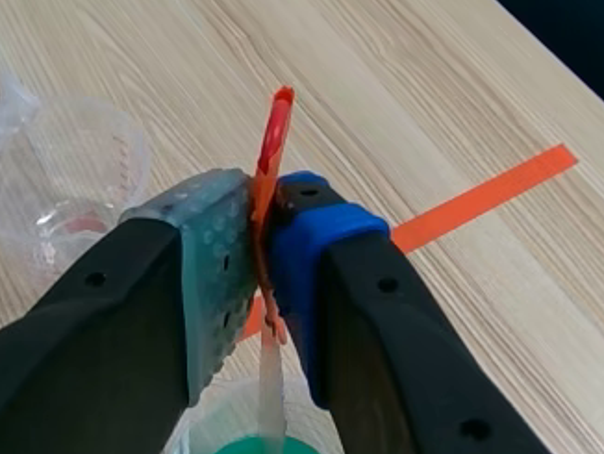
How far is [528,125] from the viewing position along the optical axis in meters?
0.54

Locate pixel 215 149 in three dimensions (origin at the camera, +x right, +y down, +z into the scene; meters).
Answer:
(-0.059, -0.054, 0.498)

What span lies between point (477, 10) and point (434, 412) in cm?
58.7

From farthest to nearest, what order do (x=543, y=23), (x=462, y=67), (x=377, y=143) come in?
(x=543, y=23)
(x=462, y=67)
(x=377, y=143)

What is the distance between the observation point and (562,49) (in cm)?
60.0

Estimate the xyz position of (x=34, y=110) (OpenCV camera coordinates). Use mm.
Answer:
(-145, -64, 395)

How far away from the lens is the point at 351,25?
0.58 metres

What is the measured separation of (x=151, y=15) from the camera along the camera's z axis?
1.842 ft

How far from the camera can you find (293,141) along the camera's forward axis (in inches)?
20.02

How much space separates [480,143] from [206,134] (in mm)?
197

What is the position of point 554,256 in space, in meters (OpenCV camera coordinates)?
(0.168, 0.019, 0.477)

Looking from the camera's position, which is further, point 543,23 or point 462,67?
point 543,23

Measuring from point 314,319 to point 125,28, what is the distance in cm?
49.1

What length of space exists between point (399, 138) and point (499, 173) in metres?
0.07

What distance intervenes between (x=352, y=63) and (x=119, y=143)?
8.56 inches

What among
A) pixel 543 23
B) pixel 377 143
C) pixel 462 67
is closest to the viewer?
pixel 377 143

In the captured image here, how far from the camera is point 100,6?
1.845 feet

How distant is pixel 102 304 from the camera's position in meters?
0.09

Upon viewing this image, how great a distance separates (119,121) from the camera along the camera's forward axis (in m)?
0.40

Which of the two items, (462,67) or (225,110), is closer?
(225,110)

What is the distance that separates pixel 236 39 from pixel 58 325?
502 mm

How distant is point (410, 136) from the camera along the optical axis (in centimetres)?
52.1
